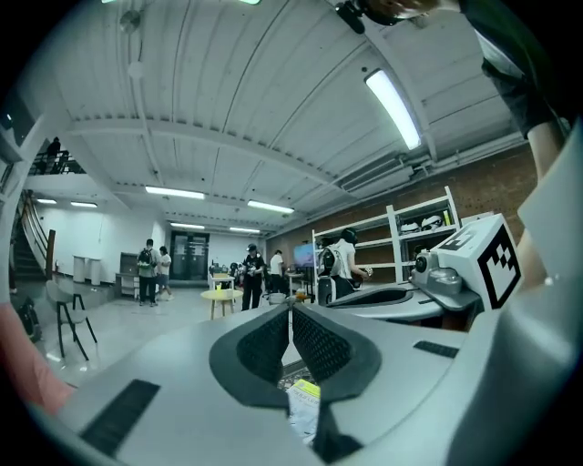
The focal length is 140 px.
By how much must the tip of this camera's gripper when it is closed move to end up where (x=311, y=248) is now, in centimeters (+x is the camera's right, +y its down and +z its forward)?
(59.5, 30.6, 374.1)

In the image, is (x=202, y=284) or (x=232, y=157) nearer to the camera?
(x=232, y=157)

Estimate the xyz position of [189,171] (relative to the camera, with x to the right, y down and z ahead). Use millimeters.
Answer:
(-2031, -1292, 2264)

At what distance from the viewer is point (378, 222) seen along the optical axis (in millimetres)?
2508

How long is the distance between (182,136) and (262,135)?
111.9 cm

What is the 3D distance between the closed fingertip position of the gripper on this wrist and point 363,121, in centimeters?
235.2

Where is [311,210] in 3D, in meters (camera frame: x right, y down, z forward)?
(0.720, -0.838, 4.570)

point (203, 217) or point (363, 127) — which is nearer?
point (363, 127)

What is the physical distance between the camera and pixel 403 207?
2368 millimetres

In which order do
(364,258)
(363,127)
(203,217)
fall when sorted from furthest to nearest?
1. (203,217)
2. (364,258)
3. (363,127)

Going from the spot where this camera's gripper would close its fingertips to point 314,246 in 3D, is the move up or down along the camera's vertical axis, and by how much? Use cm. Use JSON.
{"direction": "down", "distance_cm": 22.4}

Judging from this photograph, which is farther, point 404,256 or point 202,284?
point 202,284

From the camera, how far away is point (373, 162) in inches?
81.62

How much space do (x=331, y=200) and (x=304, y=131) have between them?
247.5 centimetres

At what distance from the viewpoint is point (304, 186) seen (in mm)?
3211

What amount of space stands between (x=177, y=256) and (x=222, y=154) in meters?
5.224

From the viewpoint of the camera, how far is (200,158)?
2.007m

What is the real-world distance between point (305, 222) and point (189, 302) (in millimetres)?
4465

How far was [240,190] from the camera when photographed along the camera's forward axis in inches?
127.18

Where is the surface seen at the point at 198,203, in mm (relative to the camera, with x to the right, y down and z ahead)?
(-2763, -959, 3606)

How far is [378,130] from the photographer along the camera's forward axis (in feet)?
5.122

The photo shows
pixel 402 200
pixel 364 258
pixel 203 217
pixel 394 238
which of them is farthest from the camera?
pixel 203 217

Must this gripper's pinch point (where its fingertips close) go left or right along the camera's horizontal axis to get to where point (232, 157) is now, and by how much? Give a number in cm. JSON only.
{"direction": "left", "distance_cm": 101.6}

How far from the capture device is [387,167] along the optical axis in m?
2.027

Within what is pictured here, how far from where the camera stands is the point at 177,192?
2.229 m

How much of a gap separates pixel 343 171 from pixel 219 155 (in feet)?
7.963

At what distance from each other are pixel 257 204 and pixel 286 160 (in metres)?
1.375
